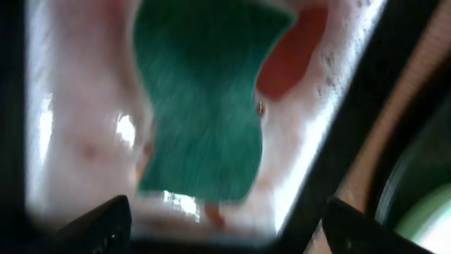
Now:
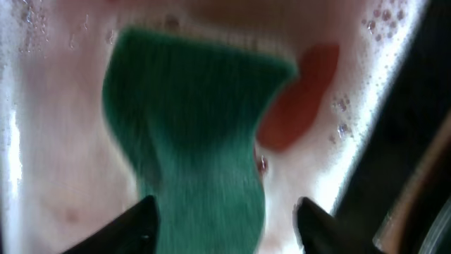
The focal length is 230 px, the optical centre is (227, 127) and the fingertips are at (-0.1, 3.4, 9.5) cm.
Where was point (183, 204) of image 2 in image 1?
[196, 134]
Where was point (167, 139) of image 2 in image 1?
[187, 73]
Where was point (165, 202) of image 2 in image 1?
[181, 131]
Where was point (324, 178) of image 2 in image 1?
[310, 125]
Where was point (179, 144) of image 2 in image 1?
[197, 79]
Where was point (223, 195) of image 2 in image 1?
[228, 130]
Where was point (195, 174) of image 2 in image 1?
[207, 108]
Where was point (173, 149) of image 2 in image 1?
[191, 83]
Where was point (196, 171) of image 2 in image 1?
[208, 105]
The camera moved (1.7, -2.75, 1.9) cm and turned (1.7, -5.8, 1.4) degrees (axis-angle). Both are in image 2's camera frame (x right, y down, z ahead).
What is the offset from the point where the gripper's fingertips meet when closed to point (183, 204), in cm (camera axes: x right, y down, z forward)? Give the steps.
Same point in image 1: (196, 134)
Lens distortion: small
With the camera's turn undone = (196, 134) rotated by (-1.7, 5.8, -1.4) degrees = (220, 141)
Disparity in y = 141 - 204 = -63 px
Pixels from centre = 141 - 127 = 14 px
Depth = (focal length * move down - pixels from centre * move ahead) / disparity = (230 * (-2.75) - 14 * 1.9) / (-63) = (-632.5 - 26.6) / (-63) = -659.1 / (-63) = 10.5 cm
Right of the camera = (x - centre x) * depth / focal length = (183 - 227) * 10.5 / 230 = -2.0 cm
Down from the camera = (y - centre y) * depth / focal length = (204 - 127) * 10.5 / 230 = 3.5 cm
From the fingertips = (right, down, depth) - fingertips = (-2.0, 3.5, 10.5) - (-0.1, 3.4, 9.5) = (-1.9, 0.1, 1.0) cm
Would the fingertips close on that exact spot? maybe
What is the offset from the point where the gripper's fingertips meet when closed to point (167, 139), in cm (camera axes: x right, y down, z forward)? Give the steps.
Same point in image 1: (187, 73)
Lens distortion: small
With the camera's turn undone = (187, 73) rotated by (-1.7, 5.8, -1.4) degrees = (210, 81)
Disparity in y = 81 - 139 = -58 px
Pixels from centre = 81 - 127 = -46 px
Depth = (focal length * move down - pixels from centre * move ahead) / disparity = (230 * (-2.75) - (-46) * 1.9) / (-58) = (-632.5 - (-87.4)) / (-58) = -545.1 / (-58) = 9.4 cm
Right of the camera = (x - centre x) * depth / focal length = (167 - 227) * 9.4 / 230 = -2.5 cm
Down from the camera = (y - centre y) * depth / focal length = (139 - 127) * 9.4 / 230 = 0.5 cm
From the fingertips = (right, down, depth) - fingertips = (-2.5, 0.5, 9.4) - (-0.1, 3.4, 9.5) = (-2.4, -2.9, -0.1) cm
Would the fingertips close on that exact spot? no
